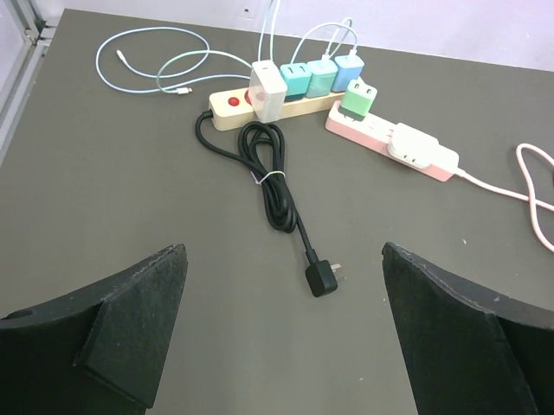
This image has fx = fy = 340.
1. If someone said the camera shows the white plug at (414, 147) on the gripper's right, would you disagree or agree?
agree
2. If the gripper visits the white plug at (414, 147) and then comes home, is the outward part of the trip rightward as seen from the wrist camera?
yes
